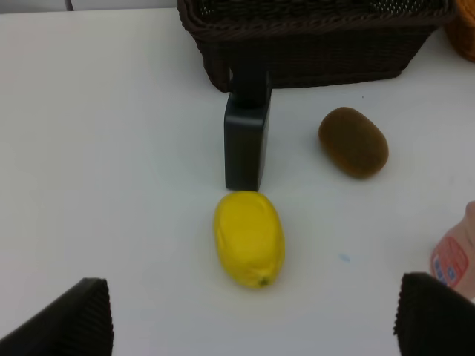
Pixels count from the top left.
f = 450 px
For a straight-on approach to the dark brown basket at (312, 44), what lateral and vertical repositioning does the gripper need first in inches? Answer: 3 in right, 1 in up
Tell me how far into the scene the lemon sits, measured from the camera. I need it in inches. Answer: approx. 14 in
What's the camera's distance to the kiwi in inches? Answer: approx. 18 in
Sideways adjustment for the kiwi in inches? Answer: 4 in right
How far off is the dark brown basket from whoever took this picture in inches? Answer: approx. 19 in
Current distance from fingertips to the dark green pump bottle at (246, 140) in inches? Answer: approx. 10 in
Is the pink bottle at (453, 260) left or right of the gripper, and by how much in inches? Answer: 7 in right
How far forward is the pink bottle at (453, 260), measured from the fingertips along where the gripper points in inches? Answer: approx. 8 in
